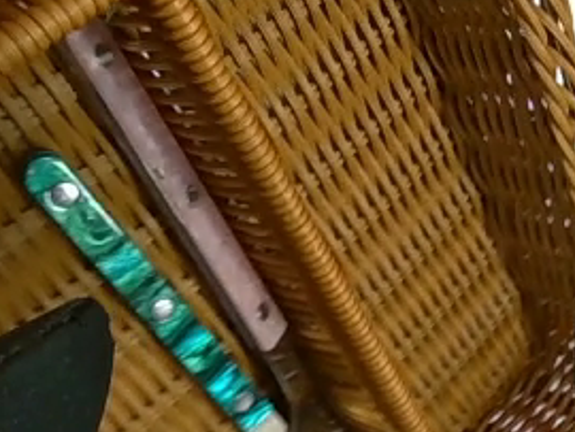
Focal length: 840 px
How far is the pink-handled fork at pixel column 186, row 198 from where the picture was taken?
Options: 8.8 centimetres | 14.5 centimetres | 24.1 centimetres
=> 24.1 centimetres
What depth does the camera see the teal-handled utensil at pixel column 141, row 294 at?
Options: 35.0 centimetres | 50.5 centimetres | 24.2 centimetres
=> 24.2 centimetres
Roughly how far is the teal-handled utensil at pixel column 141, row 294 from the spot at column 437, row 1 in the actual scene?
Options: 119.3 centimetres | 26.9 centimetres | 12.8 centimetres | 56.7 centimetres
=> 12.8 centimetres
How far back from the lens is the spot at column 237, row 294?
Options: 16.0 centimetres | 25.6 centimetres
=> 25.6 centimetres
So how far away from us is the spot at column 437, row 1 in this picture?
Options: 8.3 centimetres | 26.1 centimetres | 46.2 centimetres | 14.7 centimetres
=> 26.1 centimetres
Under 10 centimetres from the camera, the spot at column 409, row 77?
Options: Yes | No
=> No
